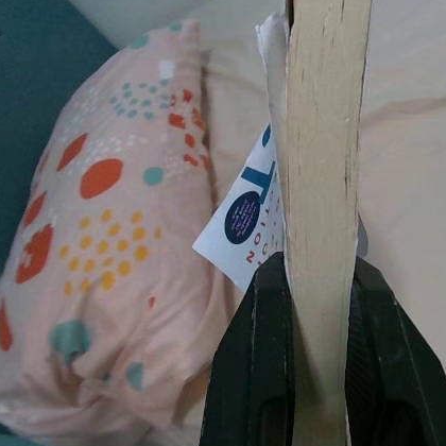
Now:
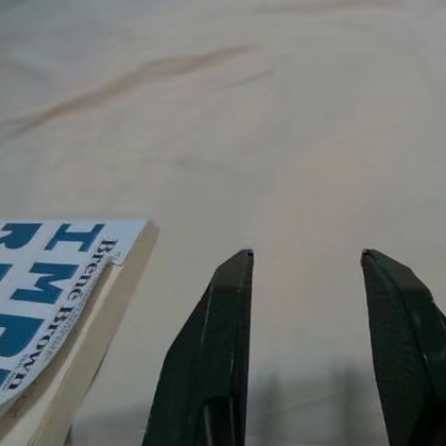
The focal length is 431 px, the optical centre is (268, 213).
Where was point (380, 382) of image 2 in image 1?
on the gripper
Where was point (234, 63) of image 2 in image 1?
out of view
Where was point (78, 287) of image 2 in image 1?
hidden
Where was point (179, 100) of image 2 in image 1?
[425, 143]
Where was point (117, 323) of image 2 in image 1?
hidden
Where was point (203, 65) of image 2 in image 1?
[440, 101]
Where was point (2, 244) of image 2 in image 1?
hidden
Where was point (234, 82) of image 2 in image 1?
out of view
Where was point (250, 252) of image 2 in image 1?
on the gripper
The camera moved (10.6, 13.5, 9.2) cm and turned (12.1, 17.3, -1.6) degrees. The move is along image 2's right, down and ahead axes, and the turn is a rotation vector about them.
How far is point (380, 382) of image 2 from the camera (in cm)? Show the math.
Match in image 1: it moves with the camera, so can't triangulate
Depth by eye ≈ 9.5 cm
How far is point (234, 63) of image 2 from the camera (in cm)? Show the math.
Match in image 1: out of view, so can't triangulate
Depth by eye ≈ 41.3 cm
